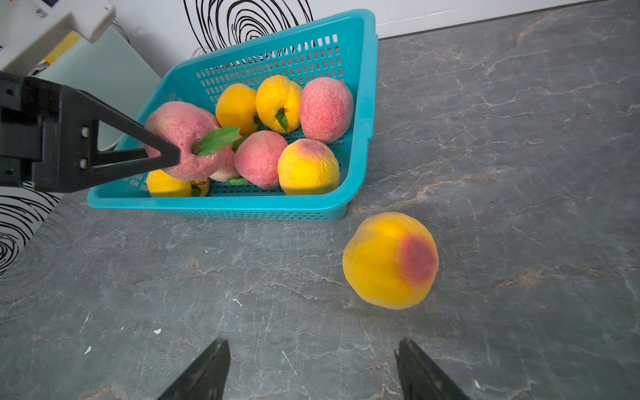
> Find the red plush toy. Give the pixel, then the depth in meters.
I can't see the red plush toy here.
> Can you tell how far the table at <207, 294> is from the camera? No need to be exact. Use a full sentence.
Along the camera's viewing axis, the table at <207, 294> is 0.29 meters out.
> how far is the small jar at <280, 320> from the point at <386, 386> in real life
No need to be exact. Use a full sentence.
I'd need a view that shows the small jar, and this one doesn't.
> Could you estimate how far the point at <273, 340> is from the camera? No need to be exact. Use a full sentence.
As far as I can tell, the point at <273, 340> is 0.24 meters from the camera.
> Find the basket and give the pixel.
<215, 204>
